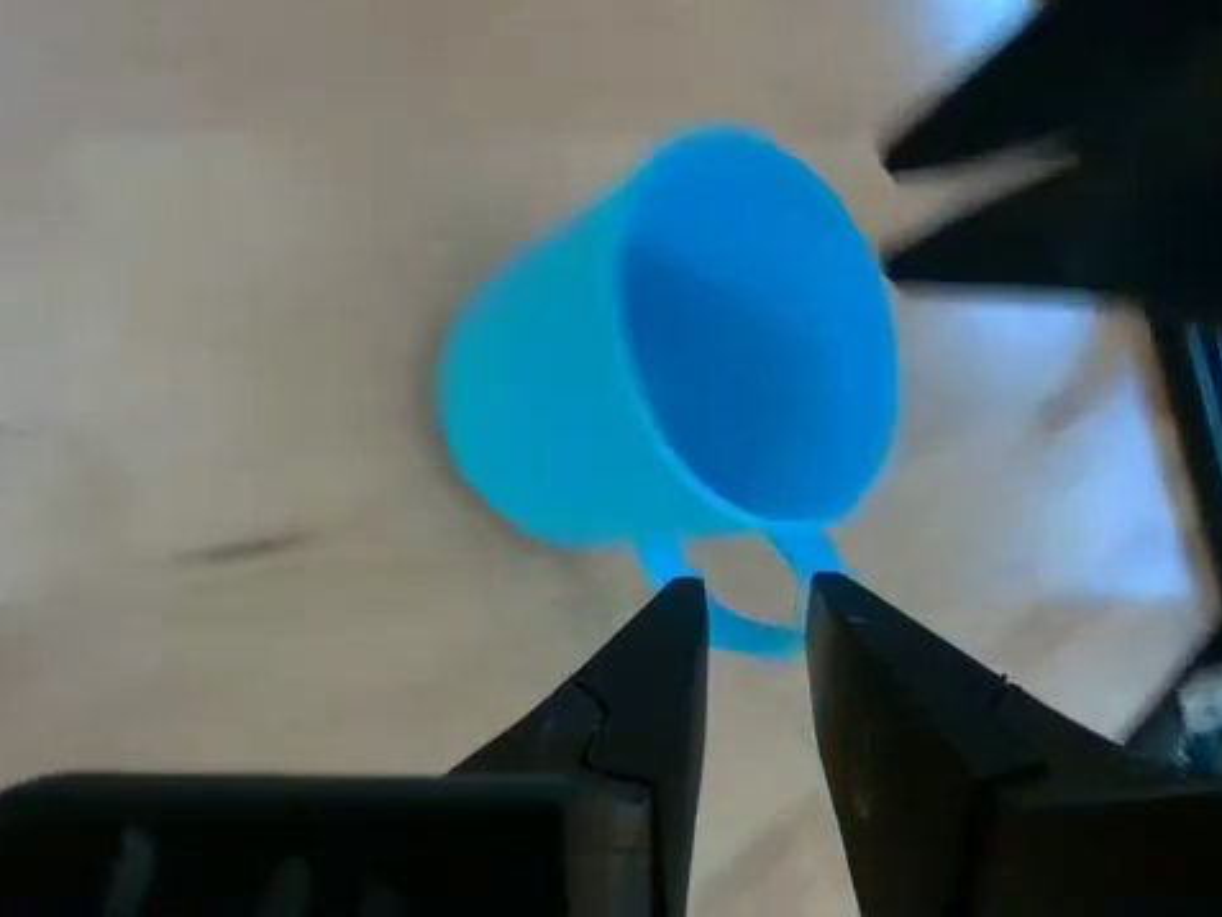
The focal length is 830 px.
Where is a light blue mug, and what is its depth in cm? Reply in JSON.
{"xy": [746, 439], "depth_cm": 21.7}
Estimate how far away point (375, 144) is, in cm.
22.3
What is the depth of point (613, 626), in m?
0.249
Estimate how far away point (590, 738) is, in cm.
6.2
